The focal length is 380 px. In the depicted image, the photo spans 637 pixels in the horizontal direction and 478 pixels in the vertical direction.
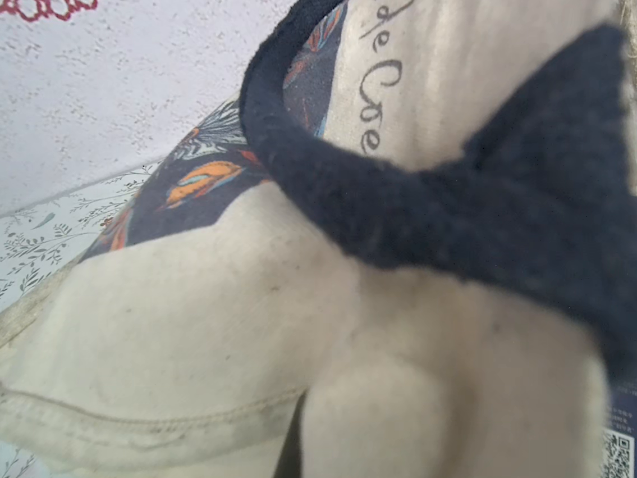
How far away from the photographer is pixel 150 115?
507 millimetres

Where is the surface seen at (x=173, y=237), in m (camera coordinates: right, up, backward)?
(-0.048, 0.001, -0.130)

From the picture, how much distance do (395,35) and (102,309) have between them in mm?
119

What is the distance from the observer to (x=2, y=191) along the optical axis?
52.3 cm

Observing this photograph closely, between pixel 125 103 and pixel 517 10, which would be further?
pixel 125 103

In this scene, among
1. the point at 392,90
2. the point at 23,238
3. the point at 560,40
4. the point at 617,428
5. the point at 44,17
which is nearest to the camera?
the point at 560,40

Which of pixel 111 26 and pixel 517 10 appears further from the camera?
pixel 111 26

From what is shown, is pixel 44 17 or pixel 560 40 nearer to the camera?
pixel 560 40

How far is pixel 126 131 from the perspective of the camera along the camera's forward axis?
1.682ft

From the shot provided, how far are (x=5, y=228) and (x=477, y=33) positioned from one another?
591 mm

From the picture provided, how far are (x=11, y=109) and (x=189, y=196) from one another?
470mm

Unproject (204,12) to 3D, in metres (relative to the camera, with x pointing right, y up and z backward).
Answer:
(-0.137, 0.257, -0.441)

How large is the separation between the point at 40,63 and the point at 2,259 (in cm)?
21.2

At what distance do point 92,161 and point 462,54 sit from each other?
570 mm

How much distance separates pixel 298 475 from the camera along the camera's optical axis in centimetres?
7.1

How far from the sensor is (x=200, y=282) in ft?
0.377

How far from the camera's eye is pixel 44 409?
13.4 cm

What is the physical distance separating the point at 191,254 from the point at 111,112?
0.464m

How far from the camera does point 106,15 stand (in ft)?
1.382

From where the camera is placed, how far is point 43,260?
0.432 metres

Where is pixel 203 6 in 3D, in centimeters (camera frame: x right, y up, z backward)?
(-13.7, 26.1, -43.6)

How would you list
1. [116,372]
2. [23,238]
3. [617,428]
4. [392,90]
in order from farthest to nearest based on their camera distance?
1. [23,238]
2. [617,428]
3. [116,372]
4. [392,90]

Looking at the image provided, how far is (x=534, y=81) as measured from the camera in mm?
58
